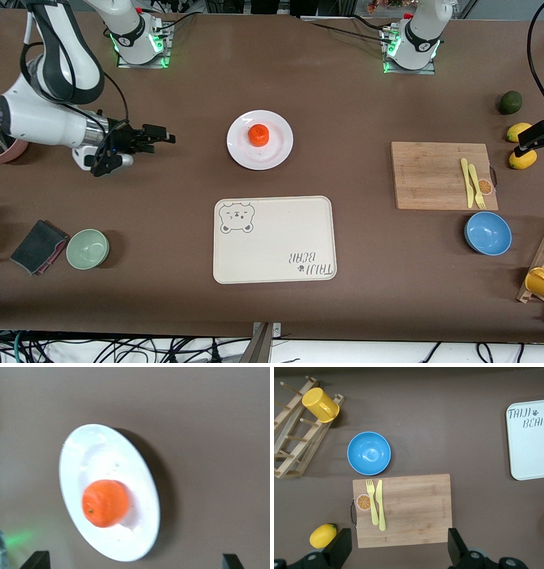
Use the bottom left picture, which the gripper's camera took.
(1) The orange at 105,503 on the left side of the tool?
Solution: yes
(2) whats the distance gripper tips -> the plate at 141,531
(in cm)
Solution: 29.0 cm
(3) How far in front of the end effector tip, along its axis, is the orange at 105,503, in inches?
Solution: 10.4 in
